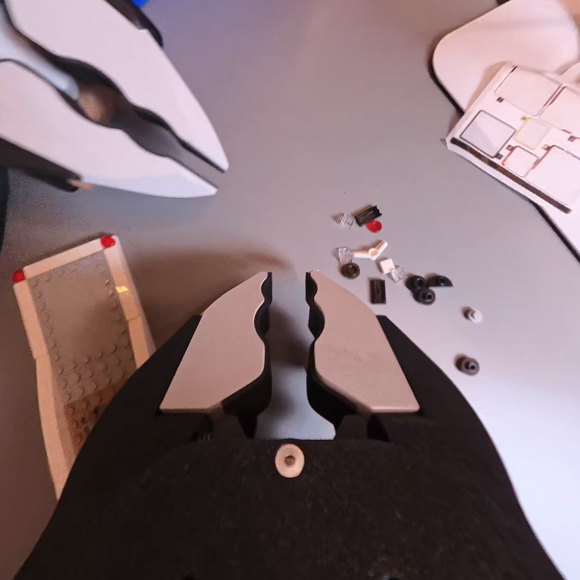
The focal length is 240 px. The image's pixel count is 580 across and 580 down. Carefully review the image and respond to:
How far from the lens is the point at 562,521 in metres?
0.14

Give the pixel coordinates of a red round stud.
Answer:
(374,226)

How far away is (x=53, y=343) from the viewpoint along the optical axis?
0.15 m

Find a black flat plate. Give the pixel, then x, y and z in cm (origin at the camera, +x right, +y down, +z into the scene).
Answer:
(377,291), at (5.6, 0.1, 15.5)

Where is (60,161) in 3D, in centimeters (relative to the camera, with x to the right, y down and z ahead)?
(-9.5, -5.3, 10.1)

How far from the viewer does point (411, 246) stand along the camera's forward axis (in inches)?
6.38

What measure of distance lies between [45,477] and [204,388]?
0.524 feet

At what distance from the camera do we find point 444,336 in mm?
153

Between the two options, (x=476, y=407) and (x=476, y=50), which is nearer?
(x=476, y=407)

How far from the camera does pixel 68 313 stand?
0.499ft

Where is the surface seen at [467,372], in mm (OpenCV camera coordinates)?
(107, 50, 147)

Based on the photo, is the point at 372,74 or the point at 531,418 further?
the point at 372,74

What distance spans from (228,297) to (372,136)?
0.16 m

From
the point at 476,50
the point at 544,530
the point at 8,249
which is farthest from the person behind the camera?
the point at 476,50

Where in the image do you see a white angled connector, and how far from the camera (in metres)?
(372, 249), 0.157 metres

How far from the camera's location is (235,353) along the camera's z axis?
0.08 meters

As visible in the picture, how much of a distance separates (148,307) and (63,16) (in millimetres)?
130

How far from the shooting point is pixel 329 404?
0.230 ft

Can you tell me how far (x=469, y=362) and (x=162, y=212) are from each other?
0.718ft

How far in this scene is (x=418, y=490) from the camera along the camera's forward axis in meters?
0.04
